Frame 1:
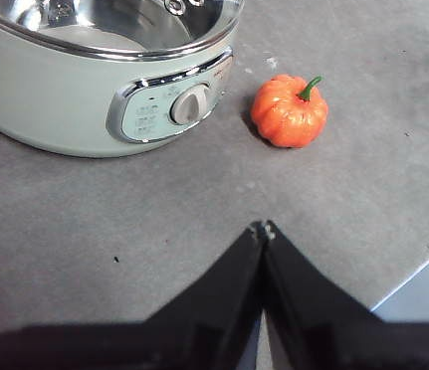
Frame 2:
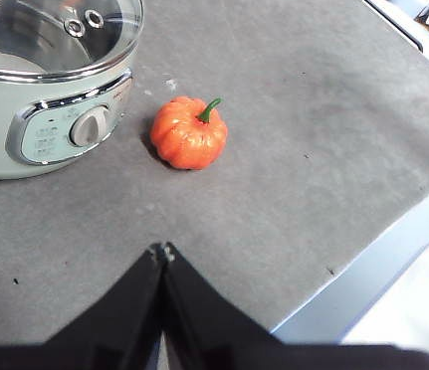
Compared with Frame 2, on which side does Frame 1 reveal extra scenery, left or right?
left
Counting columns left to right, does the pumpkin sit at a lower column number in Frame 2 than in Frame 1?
yes
